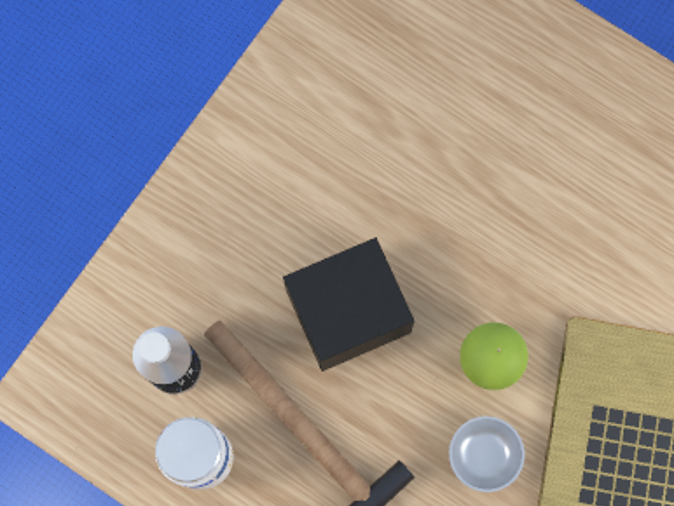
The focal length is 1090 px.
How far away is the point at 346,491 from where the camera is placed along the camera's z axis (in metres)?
1.187

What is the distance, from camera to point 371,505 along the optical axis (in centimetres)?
117.6

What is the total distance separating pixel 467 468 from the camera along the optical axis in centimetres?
120.5

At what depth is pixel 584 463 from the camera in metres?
1.200

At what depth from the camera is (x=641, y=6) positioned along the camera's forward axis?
2023mm

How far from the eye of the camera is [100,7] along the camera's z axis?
2027 mm
